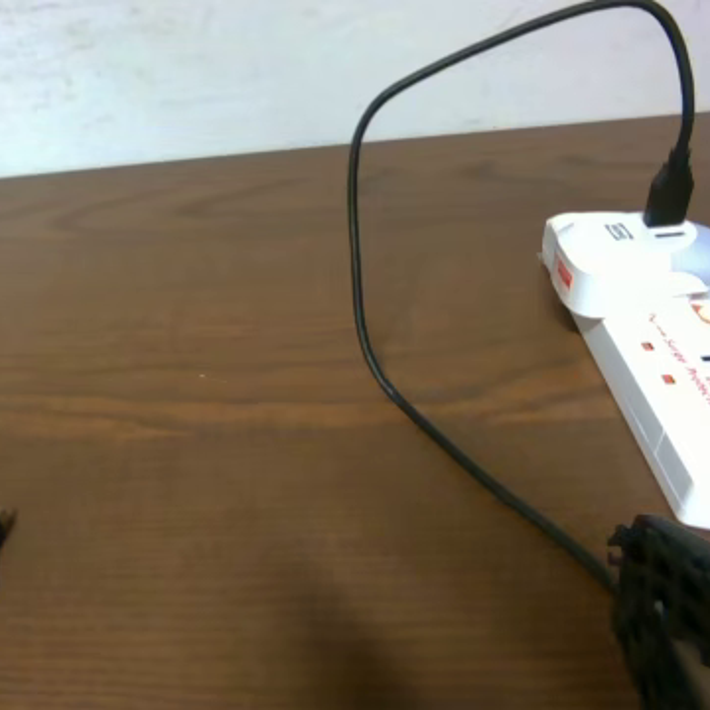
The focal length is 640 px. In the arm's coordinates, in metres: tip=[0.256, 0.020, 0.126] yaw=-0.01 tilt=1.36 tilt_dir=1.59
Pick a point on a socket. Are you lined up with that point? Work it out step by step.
Socket: at (705, 385)
Going straight down, the gripper lands: below the picture
Gap right in the picture ≈ 0.157 m
Gap up in the picture ≈ 0.144 m
Picture right, in the arm's axes = (cos(yaw), sin(yaw)) = (cos(-0.01), sin(-0.01)) = (1.000, -0.010)
Picture up, in the arm's axes = (-sin(yaw), cos(yaw)) = (0.010, 1.000)
Move = gap right · picture right + gap up · picture up = 0.157 · (1.000, -0.010) + 0.144 · (0.010, 1.000) = (0.158, 0.142) m
Goal = tip + move = (0.256, 0.020) + (0.158, 0.142) = (0.414, 0.162) m
Length of the move = √(0.158² + 0.142²) = 0.212 m
Lined up (within 0.02 m)? 0.212 ≥ 0.02, so no
